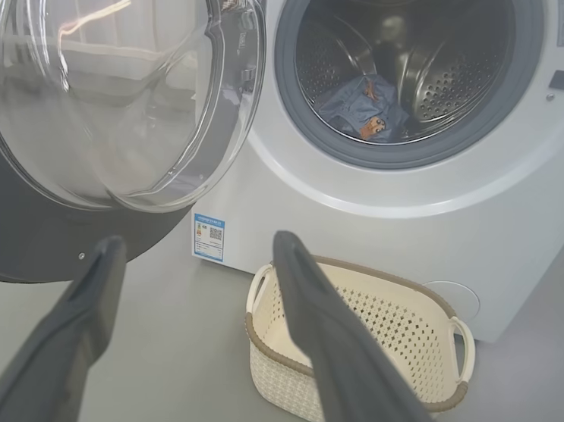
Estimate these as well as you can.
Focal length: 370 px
Could you check which is nearer to the camera, the spot at <55, 219> or the spot at <323, 248>?
Answer: It's the spot at <55, 219>.
Compute the depth of the spot at <209, 354> in camera coordinates.
Answer: Maybe 25.0in.
Which of the spot at <404, 285> and the spot at <525, 189> is at the greater distance from the camera?
Answer: Looks like the spot at <404, 285>.
The spot at <162, 252>: less than 20in from camera? Return a boolean.
Answer: False
How far into the scene is the spot at <14, 188>, counting from the camera?
Answer: Somewhere near 10.4in.
What distance is there between the spot at <323, 248> and the spot at <209, 354>?
Answer: Around 10.5in, point to point.
